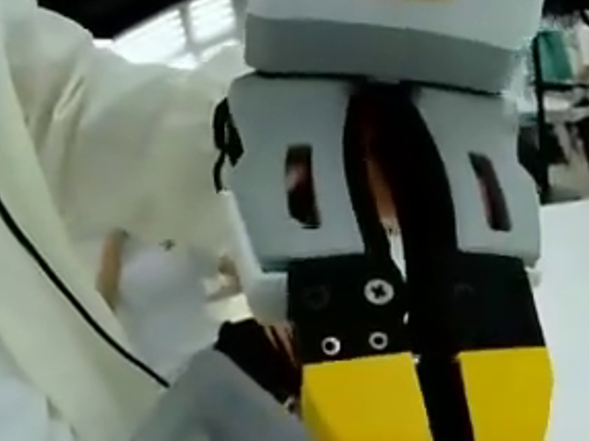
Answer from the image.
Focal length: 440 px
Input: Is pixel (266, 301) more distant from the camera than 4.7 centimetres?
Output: Yes.
